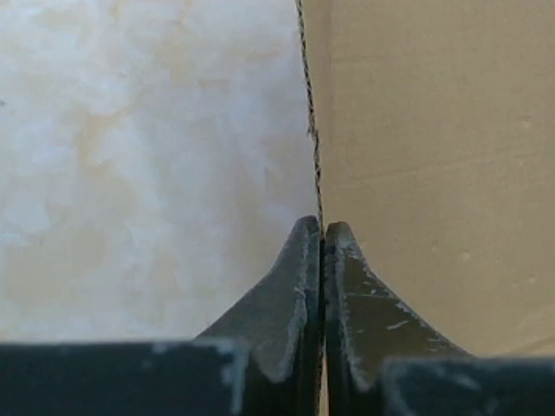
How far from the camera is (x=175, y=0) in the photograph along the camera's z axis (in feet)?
1.238

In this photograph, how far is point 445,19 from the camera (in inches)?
7.16

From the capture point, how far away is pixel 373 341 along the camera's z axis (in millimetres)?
80

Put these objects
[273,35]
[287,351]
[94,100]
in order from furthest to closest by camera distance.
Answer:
[273,35] > [94,100] > [287,351]

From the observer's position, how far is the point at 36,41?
13.63 inches

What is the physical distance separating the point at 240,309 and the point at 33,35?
0.305 metres

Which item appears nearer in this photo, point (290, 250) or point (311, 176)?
point (290, 250)

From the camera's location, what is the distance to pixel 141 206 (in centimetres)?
32.8

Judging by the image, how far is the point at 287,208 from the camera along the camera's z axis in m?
0.347

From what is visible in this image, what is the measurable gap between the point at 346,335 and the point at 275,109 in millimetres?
294

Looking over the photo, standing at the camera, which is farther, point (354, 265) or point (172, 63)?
point (172, 63)

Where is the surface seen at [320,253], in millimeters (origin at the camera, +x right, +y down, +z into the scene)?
(9, 9, 127)

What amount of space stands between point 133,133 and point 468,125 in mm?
202

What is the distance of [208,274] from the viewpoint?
1.062 ft

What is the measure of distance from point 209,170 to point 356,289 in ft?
0.818

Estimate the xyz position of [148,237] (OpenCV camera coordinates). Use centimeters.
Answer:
(-6.6, 1.5, 32.3)

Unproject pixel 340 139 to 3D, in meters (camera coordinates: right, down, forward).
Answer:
(0.019, -0.020, 0.179)

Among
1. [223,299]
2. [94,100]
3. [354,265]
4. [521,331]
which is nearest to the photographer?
[354,265]

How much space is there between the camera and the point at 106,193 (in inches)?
12.85

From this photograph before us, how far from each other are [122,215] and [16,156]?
2.43 inches

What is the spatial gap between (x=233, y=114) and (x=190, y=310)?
0.116 m

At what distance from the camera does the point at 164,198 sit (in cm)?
33.2

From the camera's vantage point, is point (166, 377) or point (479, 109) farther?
point (479, 109)
